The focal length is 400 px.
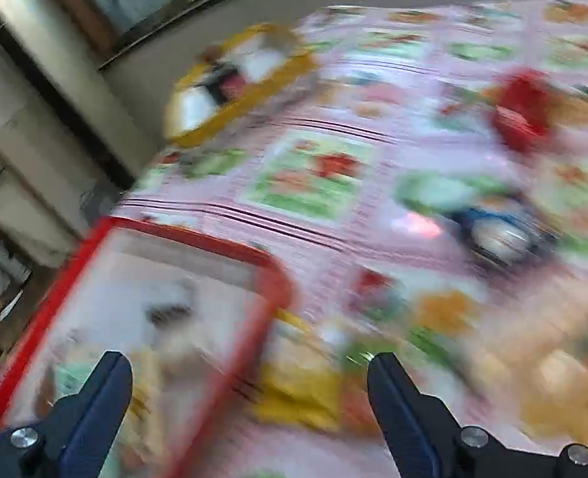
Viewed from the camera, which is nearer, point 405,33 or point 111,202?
point 405,33

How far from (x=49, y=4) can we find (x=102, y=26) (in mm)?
333

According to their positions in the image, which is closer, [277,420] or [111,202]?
[277,420]

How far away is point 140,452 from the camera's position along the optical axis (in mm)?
204

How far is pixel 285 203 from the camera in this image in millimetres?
333

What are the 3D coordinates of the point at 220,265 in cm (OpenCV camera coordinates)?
(-5.5, 1.9, 29.2)

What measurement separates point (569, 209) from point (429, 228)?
0.347 feet

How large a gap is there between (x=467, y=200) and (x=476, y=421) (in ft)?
0.52

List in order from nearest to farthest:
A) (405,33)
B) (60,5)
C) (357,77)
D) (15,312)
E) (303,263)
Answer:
(303,263) → (357,77) → (405,33) → (15,312) → (60,5)

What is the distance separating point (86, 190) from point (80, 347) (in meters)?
2.18

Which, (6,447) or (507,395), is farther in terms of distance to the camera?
(507,395)

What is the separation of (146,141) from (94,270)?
1813 mm

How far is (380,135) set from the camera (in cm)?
35.7

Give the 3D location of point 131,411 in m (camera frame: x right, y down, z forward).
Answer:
(-0.102, 0.111, 0.223)

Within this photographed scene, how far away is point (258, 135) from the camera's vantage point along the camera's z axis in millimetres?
403

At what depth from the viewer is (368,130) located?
1.195ft

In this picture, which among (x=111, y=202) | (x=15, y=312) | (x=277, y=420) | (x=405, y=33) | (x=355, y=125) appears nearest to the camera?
(x=277, y=420)

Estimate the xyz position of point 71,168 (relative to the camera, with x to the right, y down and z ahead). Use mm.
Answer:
(-1302, -430, 2055)

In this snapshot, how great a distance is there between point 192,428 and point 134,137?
1973mm

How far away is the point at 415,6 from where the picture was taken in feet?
3.51

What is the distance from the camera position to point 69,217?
2058 millimetres

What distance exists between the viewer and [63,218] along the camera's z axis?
188.1 cm

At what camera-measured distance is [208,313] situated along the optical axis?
0.907 feet
